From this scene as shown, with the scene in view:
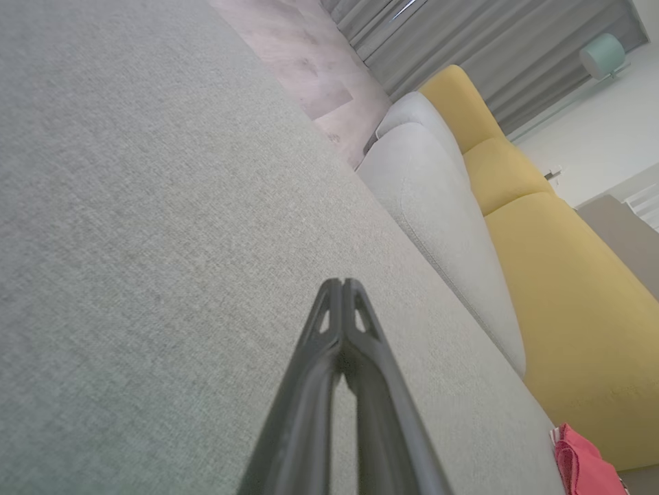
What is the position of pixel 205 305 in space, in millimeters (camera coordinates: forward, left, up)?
(162, 60, -28)

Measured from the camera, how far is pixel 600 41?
2463mm

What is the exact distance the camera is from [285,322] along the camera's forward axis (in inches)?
7.54

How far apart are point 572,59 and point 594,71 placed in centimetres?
50.9

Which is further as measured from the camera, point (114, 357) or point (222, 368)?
point (222, 368)

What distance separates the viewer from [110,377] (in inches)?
4.80

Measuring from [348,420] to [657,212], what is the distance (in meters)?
2.14

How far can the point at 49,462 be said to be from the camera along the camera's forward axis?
0.10 meters

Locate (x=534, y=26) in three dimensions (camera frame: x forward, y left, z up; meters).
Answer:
(2.911, -1.816, 1.964)

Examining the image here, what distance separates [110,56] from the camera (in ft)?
0.67

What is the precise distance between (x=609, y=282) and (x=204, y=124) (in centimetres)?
108.4

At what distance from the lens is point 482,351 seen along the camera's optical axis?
41.0 centimetres

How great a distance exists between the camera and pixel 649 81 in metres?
2.21

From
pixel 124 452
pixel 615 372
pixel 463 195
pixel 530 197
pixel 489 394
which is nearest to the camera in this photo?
pixel 124 452

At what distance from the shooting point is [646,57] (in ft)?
8.32

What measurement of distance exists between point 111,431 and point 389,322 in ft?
0.66

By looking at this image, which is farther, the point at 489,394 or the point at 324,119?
the point at 324,119

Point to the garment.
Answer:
[584,467]
